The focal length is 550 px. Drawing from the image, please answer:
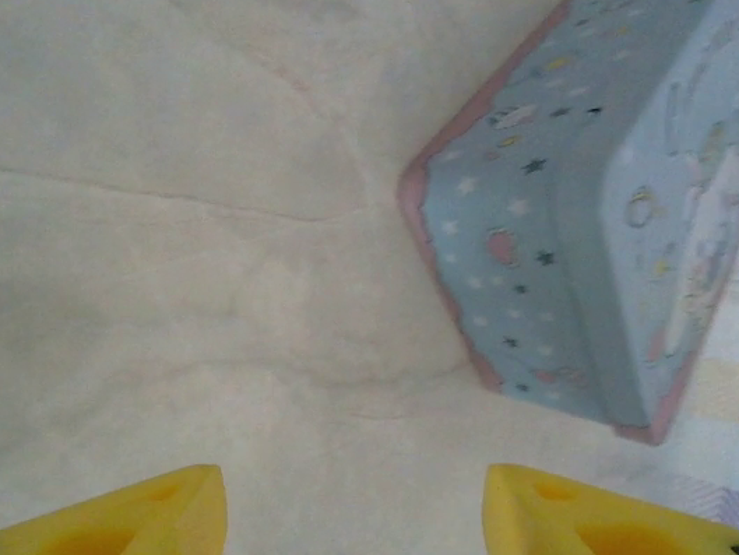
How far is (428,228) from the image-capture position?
7.81 inches

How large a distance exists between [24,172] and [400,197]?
12.1cm

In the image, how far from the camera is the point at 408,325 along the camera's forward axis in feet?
0.70

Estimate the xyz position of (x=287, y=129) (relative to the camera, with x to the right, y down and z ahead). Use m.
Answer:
(-0.024, -0.044, 0.162)

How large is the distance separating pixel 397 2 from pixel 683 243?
13.4 cm

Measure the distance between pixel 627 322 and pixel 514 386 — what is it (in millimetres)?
75

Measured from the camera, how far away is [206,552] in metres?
0.08

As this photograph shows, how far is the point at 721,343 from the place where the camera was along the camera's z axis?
59.5 cm

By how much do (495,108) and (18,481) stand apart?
0.19m

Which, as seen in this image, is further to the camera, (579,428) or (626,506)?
(579,428)

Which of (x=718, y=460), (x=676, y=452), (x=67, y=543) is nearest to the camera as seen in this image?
(x=67, y=543)

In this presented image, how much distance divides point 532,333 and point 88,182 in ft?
0.50

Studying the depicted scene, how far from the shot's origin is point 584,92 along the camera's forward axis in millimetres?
184

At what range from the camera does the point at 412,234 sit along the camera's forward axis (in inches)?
8.09

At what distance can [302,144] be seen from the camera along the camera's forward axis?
6.58 inches

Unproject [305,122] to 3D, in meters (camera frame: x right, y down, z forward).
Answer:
(-0.020, -0.047, 0.167)

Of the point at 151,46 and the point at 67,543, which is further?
the point at 151,46

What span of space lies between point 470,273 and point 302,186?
0.229 ft

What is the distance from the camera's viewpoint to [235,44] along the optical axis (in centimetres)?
14.7

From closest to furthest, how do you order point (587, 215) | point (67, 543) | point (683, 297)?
1. point (67, 543)
2. point (587, 215)
3. point (683, 297)

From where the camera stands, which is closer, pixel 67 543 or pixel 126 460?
pixel 67 543

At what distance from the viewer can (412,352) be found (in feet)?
0.71

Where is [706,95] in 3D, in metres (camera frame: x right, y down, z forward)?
(0.121, -0.065, 0.201)
